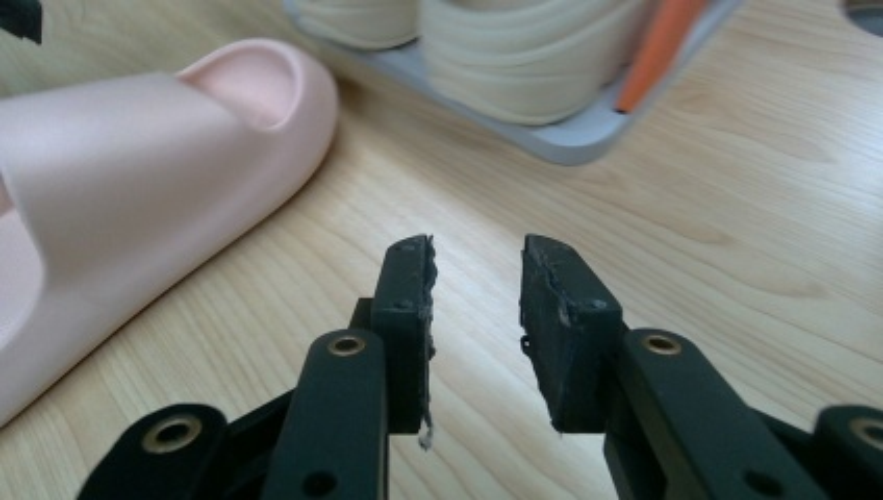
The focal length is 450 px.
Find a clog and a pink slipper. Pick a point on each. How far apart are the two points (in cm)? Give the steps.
Clog: pixel (523, 57), depth: about 17.3 cm
Pink slipper: pixel (150, 161), depth: about 17.3 cm
Offset across the image: about 14.9 cm
Depth offset = 17.3 - 17.3 = 0.0 cm
Straight-line distance = sqrt(offset across the image^2 + depth offset^2) = sqrt(14.9^2 + 0.0^2) = 14.9 cm
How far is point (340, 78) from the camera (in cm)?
26.7
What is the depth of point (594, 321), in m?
0.074
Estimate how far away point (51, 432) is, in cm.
18.8
